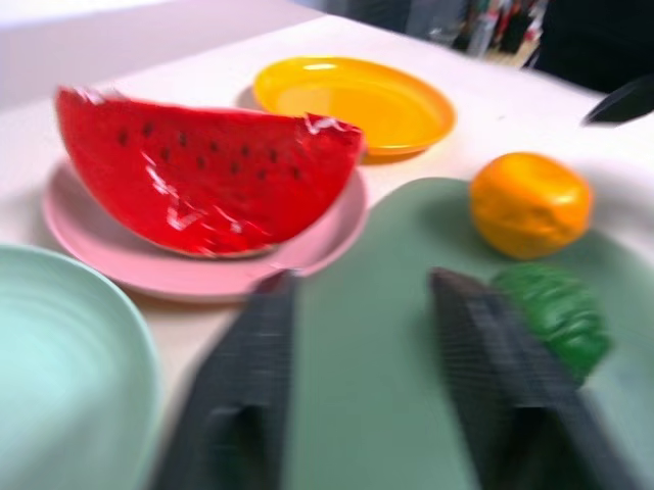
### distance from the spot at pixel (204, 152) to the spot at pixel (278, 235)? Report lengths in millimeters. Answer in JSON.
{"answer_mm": 60}

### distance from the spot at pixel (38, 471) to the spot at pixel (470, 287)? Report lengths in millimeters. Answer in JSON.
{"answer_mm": 163}

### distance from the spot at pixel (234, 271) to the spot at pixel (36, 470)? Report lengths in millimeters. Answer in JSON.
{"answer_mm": 119}

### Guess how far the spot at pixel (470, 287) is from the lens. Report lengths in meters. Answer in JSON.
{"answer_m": 0.077}

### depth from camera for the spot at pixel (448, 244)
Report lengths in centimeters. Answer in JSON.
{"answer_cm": 27.2}

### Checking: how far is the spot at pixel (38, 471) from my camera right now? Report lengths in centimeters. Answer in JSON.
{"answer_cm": 14.3}

